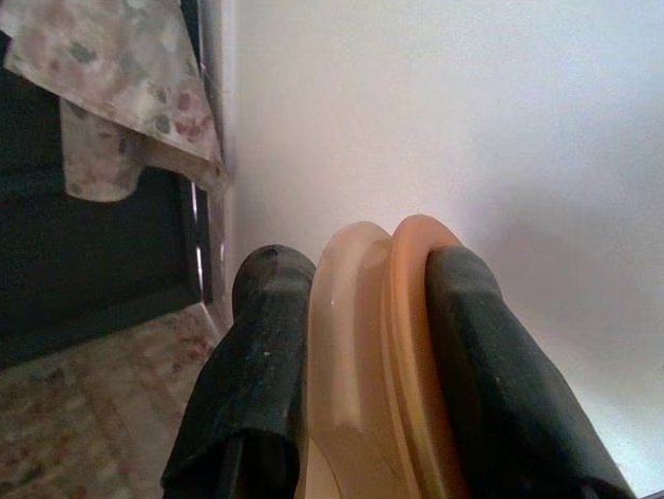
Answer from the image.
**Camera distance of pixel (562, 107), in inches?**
8.4 in.

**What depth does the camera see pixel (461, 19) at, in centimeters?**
24.9 cm.

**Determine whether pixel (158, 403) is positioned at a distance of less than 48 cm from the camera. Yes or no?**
No.

